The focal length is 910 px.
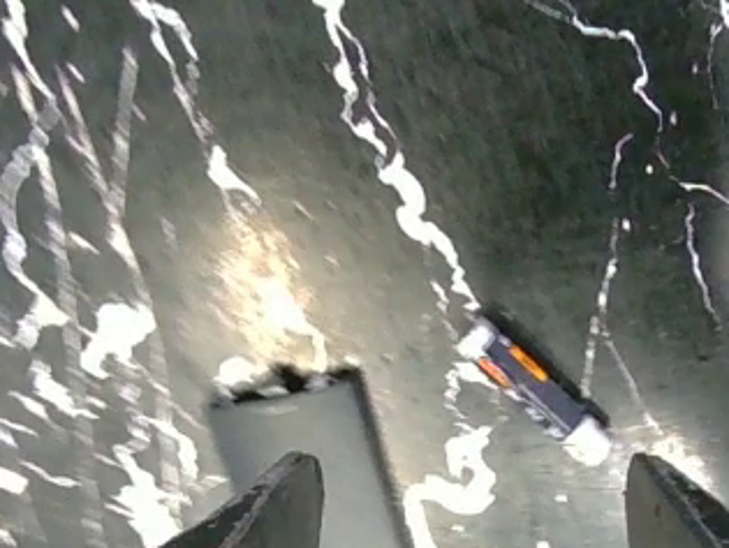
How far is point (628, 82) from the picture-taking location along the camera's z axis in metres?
0.188

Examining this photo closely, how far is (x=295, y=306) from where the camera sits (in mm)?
216

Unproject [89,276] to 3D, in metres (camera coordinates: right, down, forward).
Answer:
(-0.064, 0.001, 0.225)

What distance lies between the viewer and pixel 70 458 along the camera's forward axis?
0.784 feet

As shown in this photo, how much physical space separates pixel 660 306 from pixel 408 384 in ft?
0.202

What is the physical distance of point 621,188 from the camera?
0.636ft

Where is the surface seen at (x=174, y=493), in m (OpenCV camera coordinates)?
(-0.048, 0.056, 0.235)

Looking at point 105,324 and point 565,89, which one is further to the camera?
point 105,324

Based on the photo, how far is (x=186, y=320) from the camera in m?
0.223

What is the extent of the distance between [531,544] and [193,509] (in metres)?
0.087

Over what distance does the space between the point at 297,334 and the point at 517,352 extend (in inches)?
2.05

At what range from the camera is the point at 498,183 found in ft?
0.654

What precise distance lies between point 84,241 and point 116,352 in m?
0.028

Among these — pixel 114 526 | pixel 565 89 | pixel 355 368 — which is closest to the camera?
pixel 565 89

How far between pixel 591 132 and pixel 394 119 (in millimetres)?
42

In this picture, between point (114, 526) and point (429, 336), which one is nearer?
point (429, 336)

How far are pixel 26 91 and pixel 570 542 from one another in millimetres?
164

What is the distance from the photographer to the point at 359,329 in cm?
21.4

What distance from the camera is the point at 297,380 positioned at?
22.1 cm

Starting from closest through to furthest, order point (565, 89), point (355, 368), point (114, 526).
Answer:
point (565, 89), point (355, 368), point (114, 526)

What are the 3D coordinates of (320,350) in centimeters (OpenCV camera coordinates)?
(-1.0, 1.8, 21.7)

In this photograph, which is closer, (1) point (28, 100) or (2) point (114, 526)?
(1) point (28, 100)

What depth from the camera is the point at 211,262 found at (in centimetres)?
21.8
